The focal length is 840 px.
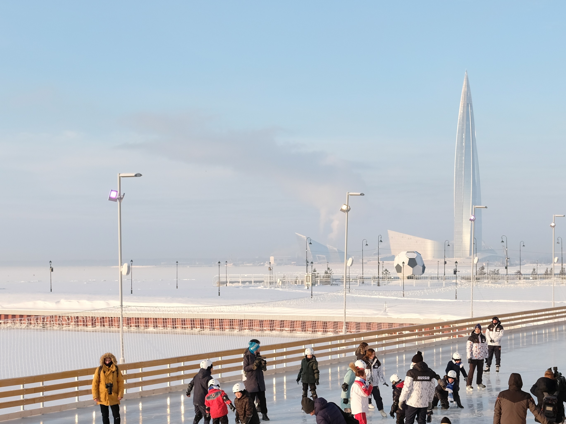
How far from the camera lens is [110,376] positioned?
1494 cm

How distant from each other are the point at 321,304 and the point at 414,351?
43.0m

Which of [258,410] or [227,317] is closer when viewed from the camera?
[258,410]

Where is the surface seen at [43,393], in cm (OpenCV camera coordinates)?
(-560, 426, 1982)

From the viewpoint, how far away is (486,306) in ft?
211

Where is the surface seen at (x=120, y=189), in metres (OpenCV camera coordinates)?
(-4.94, -0.66, 26.27)

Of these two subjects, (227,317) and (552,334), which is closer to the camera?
(552,334)

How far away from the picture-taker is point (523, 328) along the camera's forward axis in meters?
41.4

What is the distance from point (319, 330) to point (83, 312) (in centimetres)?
2684

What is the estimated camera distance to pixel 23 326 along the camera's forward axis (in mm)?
77496

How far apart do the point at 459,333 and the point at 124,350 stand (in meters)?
16.1

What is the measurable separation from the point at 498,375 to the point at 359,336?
7.67 m

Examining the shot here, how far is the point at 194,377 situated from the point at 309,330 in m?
45.8

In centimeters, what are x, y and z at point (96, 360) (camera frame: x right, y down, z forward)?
(-1000, 803, 4537)

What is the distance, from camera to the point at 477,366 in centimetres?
2122

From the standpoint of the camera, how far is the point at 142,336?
208 ft

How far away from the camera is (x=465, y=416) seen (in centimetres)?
1717

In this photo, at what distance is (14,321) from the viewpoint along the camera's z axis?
7979 centimetres

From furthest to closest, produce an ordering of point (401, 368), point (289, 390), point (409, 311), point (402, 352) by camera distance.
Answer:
point (409, 311) → point (402, 352) → point (401, 368) → point (289, 390)

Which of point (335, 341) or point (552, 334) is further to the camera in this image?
point (552, 334)

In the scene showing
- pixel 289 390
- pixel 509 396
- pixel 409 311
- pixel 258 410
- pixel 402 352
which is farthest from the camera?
pixel 409 311

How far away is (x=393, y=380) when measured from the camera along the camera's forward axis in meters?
15.1

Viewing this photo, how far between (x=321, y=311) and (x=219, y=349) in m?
19.5
